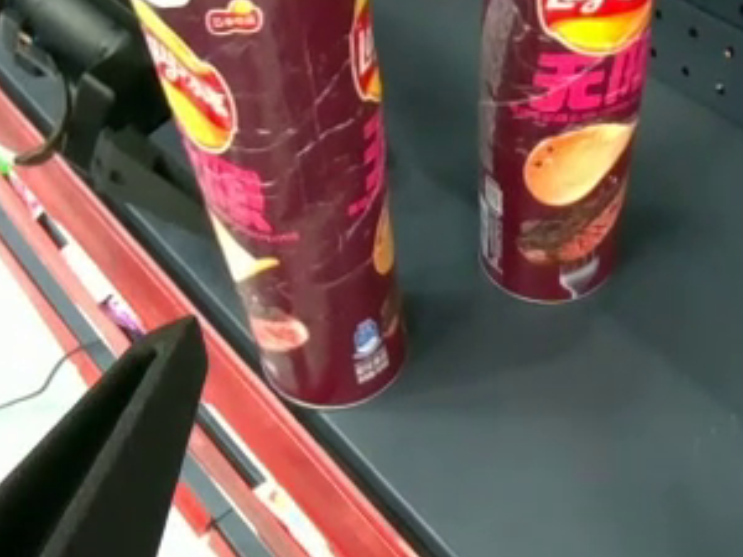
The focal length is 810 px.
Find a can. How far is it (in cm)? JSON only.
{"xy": [251, 1], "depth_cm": 19.0}
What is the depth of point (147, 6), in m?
0.20
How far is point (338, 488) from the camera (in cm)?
32.7
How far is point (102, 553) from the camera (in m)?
0.09
